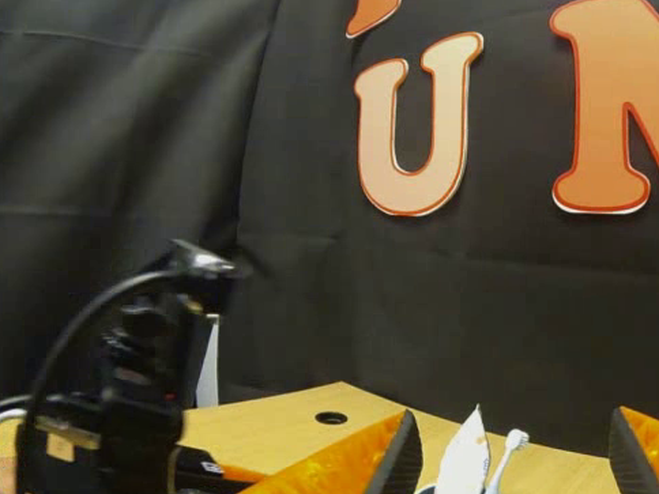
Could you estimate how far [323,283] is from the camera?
2.794 ft

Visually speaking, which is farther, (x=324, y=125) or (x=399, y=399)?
(x=324, y=125)

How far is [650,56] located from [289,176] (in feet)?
2.282

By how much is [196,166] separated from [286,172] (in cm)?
20.2

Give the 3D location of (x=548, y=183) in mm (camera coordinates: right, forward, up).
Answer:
(252, 458, 86)

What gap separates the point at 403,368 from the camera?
0.691 metres

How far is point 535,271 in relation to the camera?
19.02 inches

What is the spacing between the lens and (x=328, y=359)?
84.5cm

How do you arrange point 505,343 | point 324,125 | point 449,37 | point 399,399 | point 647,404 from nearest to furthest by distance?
point 647,404 → point 505,343 → point 449,37 → point 399,399 → point 324,125

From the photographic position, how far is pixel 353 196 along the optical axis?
77.6 cm

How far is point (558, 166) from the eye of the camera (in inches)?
17.45

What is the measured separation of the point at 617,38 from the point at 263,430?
2.547 ft

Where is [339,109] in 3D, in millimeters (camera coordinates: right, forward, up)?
(5, 807, 293)

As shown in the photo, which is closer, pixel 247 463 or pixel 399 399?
pixel 247 463

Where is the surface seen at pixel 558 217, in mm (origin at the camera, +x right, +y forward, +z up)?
(262, 451, 39)

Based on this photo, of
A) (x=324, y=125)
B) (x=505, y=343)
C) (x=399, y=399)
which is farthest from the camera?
(x=324, y=125)

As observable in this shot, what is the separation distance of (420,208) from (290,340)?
443mm

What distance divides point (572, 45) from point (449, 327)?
466 mm

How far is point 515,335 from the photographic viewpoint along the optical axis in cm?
51.5

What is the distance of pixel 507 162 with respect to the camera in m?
0.506

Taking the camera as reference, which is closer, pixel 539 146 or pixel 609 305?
pixel 609 305

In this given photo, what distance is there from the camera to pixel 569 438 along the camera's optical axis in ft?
1.508

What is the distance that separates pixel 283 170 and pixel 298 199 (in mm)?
80
